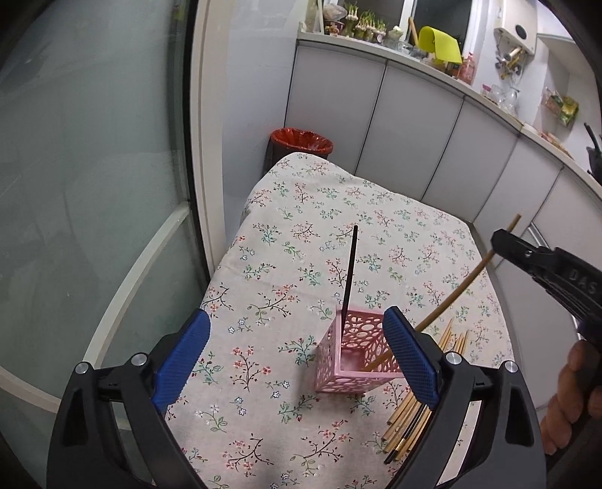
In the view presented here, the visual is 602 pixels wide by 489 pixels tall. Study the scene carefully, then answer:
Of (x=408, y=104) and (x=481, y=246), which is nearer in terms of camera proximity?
(x=408, y=104)

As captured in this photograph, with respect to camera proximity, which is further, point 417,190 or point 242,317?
point 417,190

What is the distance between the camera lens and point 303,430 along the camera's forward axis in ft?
0.684

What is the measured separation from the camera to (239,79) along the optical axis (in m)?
0.467

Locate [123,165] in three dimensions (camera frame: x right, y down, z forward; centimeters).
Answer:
(-14.1, -6.8, 14.1)

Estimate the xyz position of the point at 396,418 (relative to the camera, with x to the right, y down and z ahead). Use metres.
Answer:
(0.132, 0.225, 0.224)

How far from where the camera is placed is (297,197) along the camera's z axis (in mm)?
504

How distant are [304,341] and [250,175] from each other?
0.667 m

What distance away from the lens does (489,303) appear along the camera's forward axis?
38.5 centimetres

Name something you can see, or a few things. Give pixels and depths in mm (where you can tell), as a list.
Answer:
- red liner (301, 140): 952 mm
- pink perforated square holder (353, 354): 288 mm
- floral tablecloth (301, 233): 439 mm
- black chopstick (349, 271)
- glass door (93, 188)

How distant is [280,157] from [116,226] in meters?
0.797

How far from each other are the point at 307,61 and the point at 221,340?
1.080 metres

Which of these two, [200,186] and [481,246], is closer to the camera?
[200,186]

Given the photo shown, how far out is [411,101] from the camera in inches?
31.10

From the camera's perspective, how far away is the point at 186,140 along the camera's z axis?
0.200 metres

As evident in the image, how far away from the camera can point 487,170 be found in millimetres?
869

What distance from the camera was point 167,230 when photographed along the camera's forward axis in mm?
222

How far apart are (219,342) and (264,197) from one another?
289 millimetres
